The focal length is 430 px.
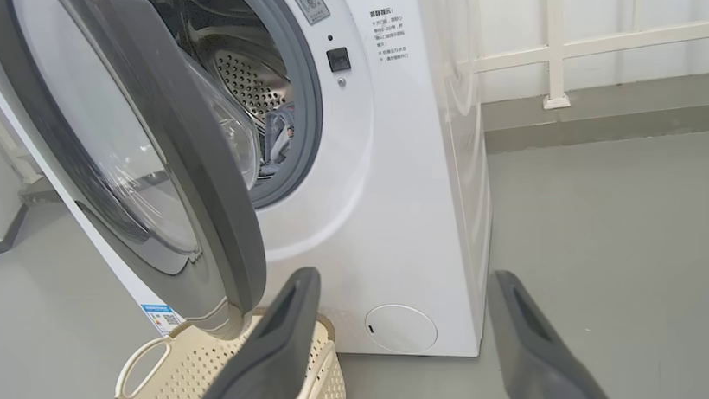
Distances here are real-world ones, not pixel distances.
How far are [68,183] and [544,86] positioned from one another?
1.051 metres

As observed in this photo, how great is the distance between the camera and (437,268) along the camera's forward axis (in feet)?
1.677

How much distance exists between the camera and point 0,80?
20.24 inches

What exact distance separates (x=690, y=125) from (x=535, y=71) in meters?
0.412

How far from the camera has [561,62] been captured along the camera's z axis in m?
1.020

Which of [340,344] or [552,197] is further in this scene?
[552,197]

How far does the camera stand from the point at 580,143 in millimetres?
1117

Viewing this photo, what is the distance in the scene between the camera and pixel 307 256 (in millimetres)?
563

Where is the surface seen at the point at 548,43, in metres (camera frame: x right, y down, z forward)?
(0.471, -0.379, 1.006)

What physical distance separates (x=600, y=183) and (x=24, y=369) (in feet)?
4.238

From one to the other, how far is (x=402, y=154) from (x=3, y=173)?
1.671m

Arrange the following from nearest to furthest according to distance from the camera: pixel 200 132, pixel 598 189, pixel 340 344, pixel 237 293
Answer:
pixel 200 132 → pixel 237 293 → pixel 340 344 → pixel 598 189

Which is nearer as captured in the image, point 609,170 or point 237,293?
point 237,293

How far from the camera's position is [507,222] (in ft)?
2.875

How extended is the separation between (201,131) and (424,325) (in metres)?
0.417

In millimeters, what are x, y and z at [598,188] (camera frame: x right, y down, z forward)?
(539, -25, 901)

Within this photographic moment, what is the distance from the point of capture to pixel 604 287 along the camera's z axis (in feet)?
2.130

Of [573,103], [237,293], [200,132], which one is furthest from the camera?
[573,103]

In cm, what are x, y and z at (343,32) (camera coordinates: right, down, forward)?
(-1.0, -16.0, 41.3)

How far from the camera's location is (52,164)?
55.8 cm

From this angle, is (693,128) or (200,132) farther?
(693,128)

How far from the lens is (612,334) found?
0.570 m

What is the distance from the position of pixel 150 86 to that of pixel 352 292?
0.395m
